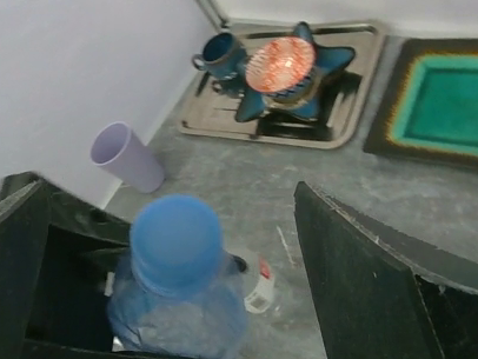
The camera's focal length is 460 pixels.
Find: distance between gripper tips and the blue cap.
2.3 cm

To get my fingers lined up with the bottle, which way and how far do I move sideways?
Right 0.1 cm

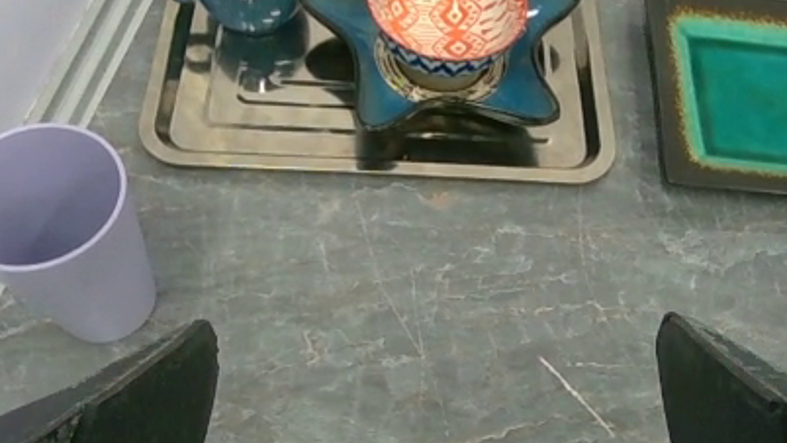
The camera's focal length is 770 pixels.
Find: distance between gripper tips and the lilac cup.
34.5 cm

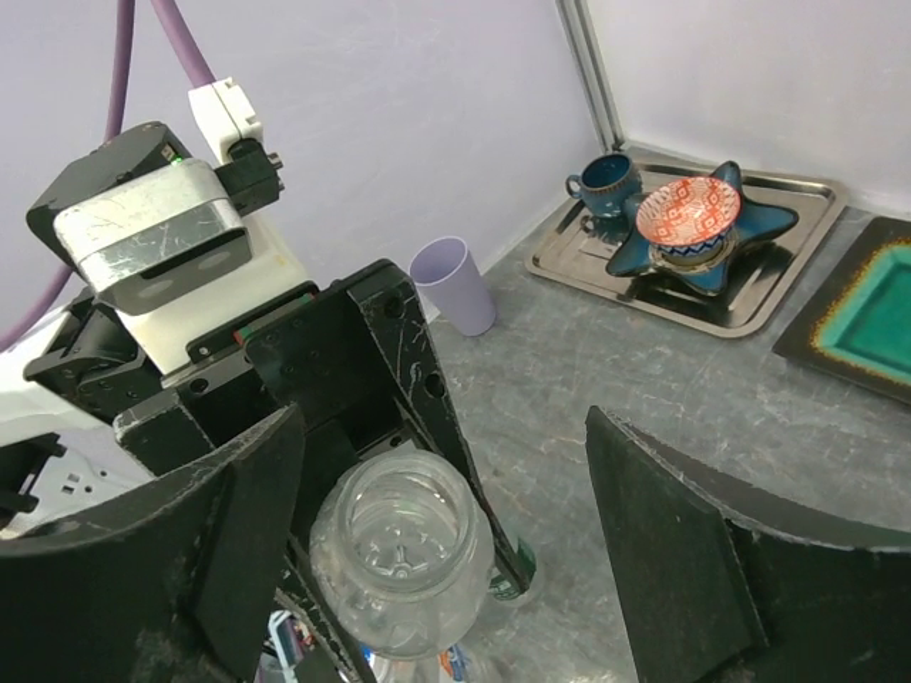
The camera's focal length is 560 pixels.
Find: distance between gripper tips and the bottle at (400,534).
4.3 cm

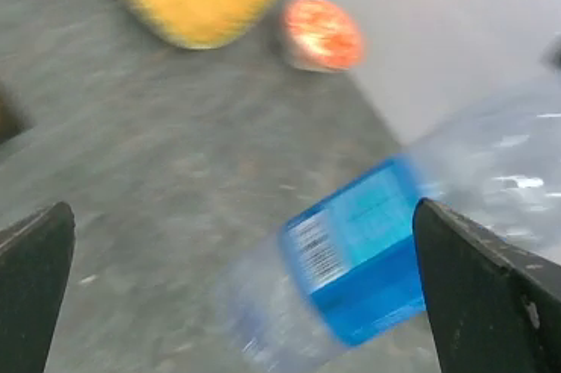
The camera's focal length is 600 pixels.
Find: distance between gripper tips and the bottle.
13.8 cm

